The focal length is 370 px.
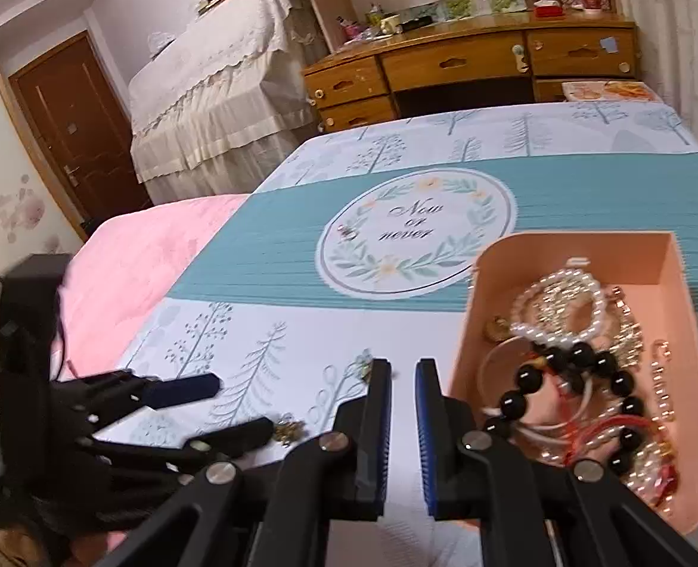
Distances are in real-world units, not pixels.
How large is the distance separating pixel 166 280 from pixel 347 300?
667 millimetres

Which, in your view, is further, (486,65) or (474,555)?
(486,65)

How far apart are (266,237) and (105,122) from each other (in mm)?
3389

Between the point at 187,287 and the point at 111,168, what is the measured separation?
323.7 centimetres

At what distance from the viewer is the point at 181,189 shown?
197.6cm

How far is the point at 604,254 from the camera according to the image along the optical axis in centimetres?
19.1

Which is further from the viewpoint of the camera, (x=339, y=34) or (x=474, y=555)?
(x=339, y=34)

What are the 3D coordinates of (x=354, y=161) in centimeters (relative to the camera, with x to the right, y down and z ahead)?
(0.5, -18.0, 52.0)

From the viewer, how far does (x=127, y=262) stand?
1.035 meters

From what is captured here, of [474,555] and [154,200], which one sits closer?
[474,555]

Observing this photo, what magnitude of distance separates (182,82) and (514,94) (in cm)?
163.8

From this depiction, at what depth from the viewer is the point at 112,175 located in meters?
2.768

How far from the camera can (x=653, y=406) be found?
0.139 meters

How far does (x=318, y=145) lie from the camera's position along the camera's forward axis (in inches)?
25.33

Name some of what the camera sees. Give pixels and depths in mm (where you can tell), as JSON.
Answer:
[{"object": "pink tray", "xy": [579, 258], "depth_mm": 202}, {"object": "pearl bracelet", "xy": [561, 305]}, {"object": "black bead bracelet", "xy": [567, 377]}]

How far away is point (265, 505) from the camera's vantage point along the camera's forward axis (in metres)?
0.067

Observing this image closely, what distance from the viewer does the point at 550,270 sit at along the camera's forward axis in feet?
0.720

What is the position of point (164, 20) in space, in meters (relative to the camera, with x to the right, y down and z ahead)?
(-1.349, -1.746, 1.766)
